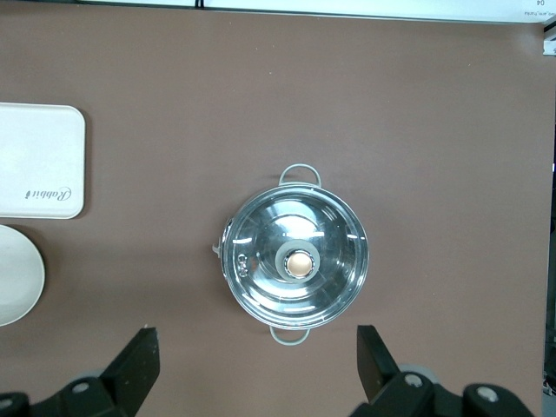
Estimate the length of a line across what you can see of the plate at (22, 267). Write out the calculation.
Actual span ≈ 16.1 cm
Opposite edges: (22, 234), (22, 316)
Apparent span = 316 − 234 = 82 px
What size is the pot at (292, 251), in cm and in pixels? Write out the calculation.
Actual span ≈ 24.5 cm
Opposite edges: (239, 304), (350, 209)
Apparent span = √((350 − 239)² + (304 − 209)²) = 146 px
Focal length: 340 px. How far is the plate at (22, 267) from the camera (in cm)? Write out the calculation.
Depth = focal length × actual span ÷ apparent span = 340 × 16.1 ÷ 82 = 66.8 cm
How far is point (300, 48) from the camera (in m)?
0.67
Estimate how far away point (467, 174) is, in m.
0.70
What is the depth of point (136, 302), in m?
0.68
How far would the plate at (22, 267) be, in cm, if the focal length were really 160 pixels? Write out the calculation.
Depth = focal length × actual span ÷ apparent span = 160 × 16.1 ÷ 82 = 31.4 cm
